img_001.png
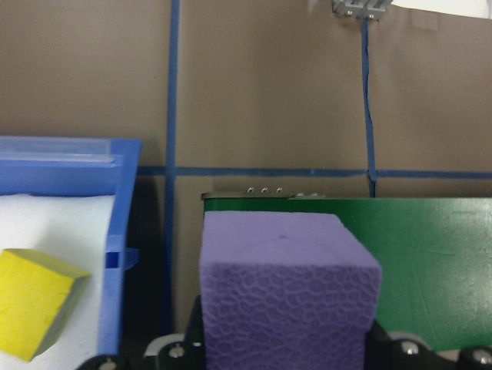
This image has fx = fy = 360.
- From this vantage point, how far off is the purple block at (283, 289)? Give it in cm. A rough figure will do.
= 12
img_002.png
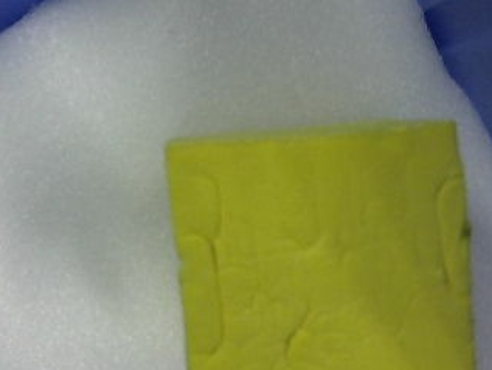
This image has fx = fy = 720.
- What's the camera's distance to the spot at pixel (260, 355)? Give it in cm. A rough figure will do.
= 14
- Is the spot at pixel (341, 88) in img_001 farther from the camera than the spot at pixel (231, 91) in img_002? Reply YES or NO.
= YES
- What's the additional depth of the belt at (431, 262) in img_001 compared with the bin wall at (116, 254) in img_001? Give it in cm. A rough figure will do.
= 13
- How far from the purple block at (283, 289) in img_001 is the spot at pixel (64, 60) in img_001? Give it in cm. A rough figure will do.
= 38
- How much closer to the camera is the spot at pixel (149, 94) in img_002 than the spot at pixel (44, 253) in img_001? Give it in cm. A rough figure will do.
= 12
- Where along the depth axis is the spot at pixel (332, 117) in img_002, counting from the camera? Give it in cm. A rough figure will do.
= 20
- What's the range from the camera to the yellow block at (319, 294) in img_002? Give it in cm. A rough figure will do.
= 14
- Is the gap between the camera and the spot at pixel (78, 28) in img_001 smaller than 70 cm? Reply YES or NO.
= YES
